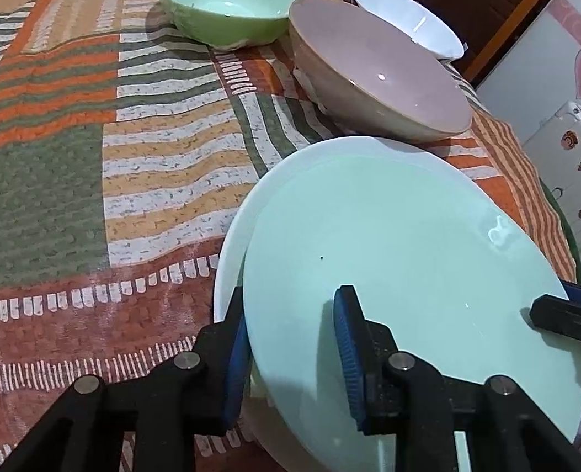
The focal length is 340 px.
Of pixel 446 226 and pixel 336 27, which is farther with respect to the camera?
pixel 336 27

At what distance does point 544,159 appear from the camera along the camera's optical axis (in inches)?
28.24

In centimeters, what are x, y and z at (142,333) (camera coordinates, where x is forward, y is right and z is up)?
(13.2, -6.4, -4.3)

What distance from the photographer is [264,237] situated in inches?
4.97

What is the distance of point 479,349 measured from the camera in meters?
0.136

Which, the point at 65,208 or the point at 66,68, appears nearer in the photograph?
the point at 65,208

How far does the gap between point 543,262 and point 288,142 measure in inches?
6.83

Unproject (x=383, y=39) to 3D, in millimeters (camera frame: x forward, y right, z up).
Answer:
(254, 82, 171)

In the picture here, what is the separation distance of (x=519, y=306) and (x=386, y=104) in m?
0.133

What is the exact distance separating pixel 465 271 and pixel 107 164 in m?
0.200

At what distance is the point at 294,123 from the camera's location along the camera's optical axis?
0.213 m

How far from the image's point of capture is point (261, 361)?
0.312 feet

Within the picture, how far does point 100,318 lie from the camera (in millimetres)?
130

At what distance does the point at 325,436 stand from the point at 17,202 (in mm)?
184

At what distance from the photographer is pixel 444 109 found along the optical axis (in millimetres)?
232

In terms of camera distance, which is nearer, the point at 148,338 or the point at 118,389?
the point at 118,389

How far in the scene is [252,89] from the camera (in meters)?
0.213

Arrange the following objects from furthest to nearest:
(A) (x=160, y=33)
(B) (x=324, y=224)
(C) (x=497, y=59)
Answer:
(C) (x=497, y=59), (A) (x=160, y=33), (B) (x=324, y=224)

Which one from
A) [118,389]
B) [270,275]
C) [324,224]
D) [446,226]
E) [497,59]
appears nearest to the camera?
[118,389]

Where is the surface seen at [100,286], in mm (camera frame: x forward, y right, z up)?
(136, -86, -24)

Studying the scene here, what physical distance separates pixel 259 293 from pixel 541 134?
3.134 feet

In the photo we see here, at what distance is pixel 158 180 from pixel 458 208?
0.537 feet

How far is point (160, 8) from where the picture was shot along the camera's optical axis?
0.824 feet
